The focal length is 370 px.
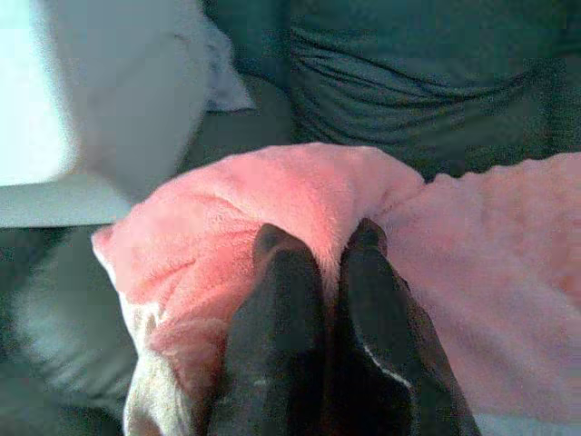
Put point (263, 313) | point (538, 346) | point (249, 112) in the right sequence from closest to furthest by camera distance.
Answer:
point (263, 313) → point (538, 346) → point (249, 112)

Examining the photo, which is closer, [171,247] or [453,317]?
[453,317]

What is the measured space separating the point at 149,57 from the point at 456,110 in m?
0.520

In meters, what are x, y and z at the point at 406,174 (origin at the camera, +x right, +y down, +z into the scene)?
(0.039, -0.015, 0.130)

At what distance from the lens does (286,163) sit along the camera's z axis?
111 mm

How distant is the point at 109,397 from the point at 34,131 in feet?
0.569

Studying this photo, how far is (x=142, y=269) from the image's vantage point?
12.6 centimetres

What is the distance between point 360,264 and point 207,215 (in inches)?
2.46

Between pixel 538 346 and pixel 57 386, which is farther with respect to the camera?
pixel 57 386

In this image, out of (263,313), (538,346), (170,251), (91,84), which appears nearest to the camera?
(263,313)

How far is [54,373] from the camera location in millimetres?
248

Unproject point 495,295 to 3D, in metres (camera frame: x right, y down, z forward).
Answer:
(0.058, 0.023, 0.107)

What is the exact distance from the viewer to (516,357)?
9.4cm

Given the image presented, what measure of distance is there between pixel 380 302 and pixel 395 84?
608 millimetres

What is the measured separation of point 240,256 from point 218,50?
516mm

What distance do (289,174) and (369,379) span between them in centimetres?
6.2

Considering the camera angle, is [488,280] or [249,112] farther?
[249,112]

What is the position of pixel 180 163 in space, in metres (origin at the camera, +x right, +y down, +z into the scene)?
(-0.124, -0.057, 0.394)

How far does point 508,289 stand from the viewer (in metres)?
0.109

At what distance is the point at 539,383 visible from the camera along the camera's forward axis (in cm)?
9.1

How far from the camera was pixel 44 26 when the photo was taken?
0.551ft

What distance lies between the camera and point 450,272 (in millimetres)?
111

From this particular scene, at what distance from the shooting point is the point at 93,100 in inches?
8.52
